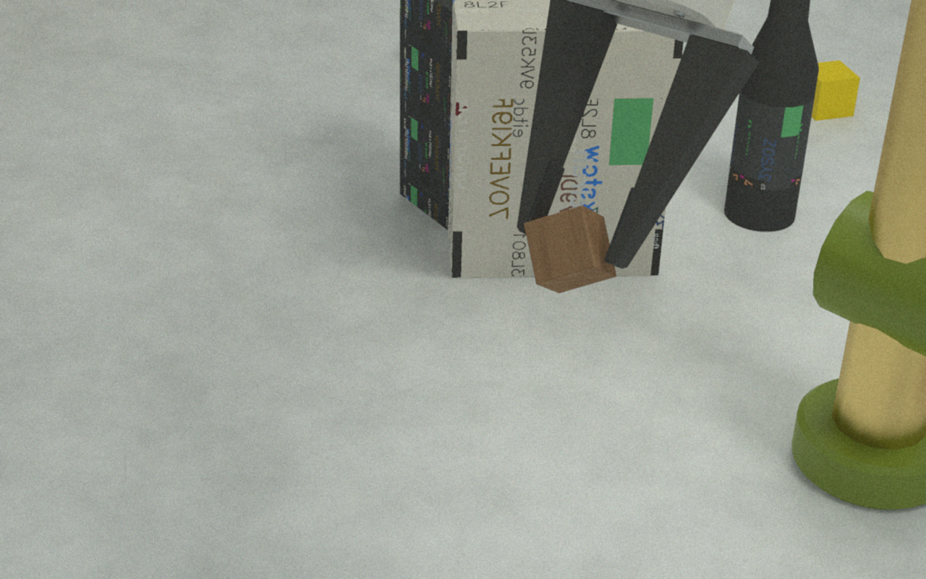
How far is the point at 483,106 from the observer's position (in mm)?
1154

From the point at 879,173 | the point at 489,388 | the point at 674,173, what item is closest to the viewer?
the point at 674,173

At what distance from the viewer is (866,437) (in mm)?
1012

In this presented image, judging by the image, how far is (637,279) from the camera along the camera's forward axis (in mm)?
1241

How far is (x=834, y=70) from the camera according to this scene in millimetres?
1480

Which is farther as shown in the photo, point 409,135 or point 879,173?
point 409,135

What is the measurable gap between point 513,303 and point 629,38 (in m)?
0.222

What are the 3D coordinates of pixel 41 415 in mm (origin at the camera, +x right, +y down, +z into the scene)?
(-290, 86, 1078)

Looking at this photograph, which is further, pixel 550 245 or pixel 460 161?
pixel 460 161

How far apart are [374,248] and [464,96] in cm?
17.8

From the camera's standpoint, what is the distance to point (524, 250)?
1.224 m

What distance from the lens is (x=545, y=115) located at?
26.86 inches

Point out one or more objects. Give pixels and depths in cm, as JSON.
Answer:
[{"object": "cube", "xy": [835, 91], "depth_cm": 146.8}]

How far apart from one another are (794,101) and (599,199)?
0.181 m

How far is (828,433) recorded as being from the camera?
3.360 feet

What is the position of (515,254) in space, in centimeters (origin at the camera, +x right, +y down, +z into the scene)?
(4.1, -2.7, 122.6)

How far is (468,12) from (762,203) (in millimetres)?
311

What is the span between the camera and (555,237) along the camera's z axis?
2.184ft
